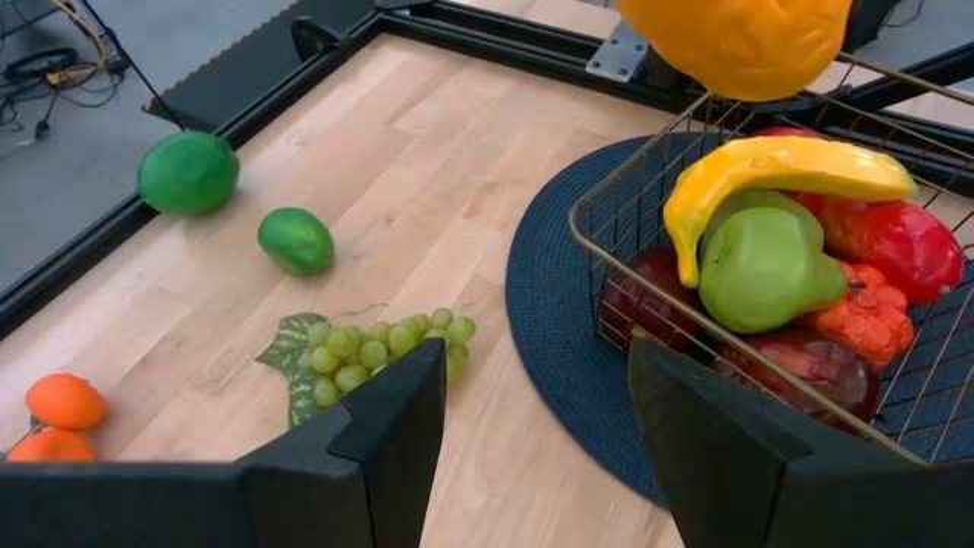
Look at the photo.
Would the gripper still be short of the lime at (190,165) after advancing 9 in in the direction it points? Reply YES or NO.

YES.

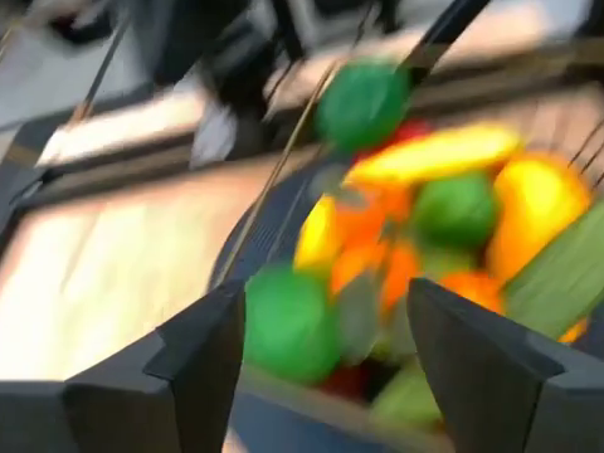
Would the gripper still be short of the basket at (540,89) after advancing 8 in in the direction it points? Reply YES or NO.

YES.

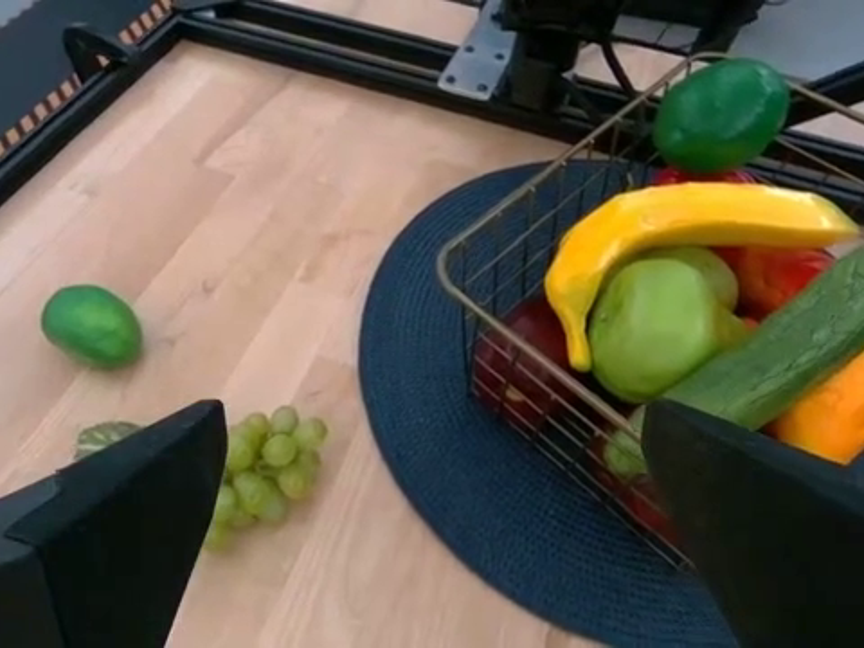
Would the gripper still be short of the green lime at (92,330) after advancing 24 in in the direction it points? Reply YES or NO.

NO.

